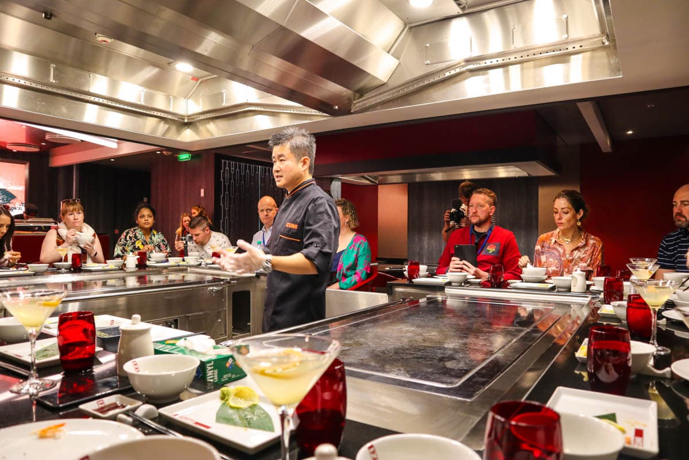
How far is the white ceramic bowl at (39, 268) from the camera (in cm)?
337.1
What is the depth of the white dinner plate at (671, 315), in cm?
178.4
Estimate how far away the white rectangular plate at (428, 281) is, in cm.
296.7
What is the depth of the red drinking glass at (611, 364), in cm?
102.5
